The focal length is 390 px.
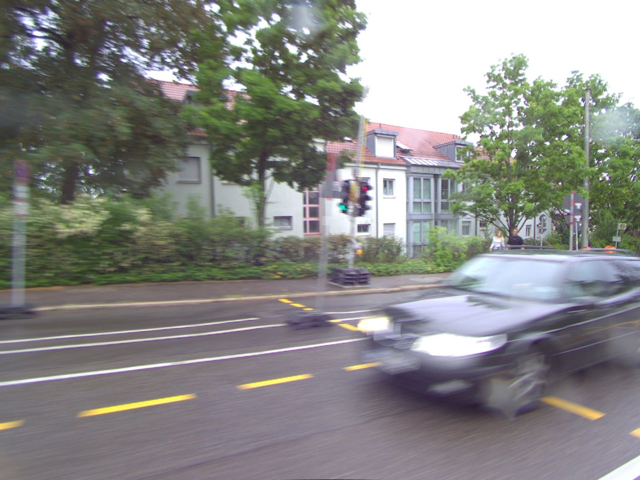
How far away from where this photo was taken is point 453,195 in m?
23.3

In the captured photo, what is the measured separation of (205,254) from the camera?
1110cm

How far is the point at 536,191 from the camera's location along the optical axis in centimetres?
2118

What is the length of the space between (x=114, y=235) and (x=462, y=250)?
1402cm

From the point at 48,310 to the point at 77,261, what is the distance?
202 cm

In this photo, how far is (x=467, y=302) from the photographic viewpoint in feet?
15.1

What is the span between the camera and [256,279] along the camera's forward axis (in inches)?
466

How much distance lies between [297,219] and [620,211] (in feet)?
97.5

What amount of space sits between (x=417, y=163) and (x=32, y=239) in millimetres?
20778

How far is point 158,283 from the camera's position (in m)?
10.5

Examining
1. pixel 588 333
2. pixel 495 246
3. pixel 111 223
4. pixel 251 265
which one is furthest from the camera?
pixel 495 246

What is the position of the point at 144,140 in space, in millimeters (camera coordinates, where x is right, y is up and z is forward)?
(-4794, 2613, 10991)

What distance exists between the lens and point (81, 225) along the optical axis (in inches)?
363

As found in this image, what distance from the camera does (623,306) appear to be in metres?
4.51

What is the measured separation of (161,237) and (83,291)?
210 centimetres

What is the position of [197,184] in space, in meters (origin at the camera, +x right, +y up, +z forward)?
(-5.67, 2.47, 18.44)

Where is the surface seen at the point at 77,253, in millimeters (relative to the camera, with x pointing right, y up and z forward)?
(-5658, -310, 9394)

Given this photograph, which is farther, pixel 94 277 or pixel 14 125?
pixel 14 125

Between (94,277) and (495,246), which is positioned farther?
(495,246)

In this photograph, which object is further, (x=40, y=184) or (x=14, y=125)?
(x=14, y=125)

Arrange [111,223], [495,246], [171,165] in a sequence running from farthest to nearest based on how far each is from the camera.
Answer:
[495,246], [171,165], [111,223]

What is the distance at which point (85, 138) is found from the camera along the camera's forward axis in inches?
397

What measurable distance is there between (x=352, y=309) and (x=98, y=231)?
6.25 metres
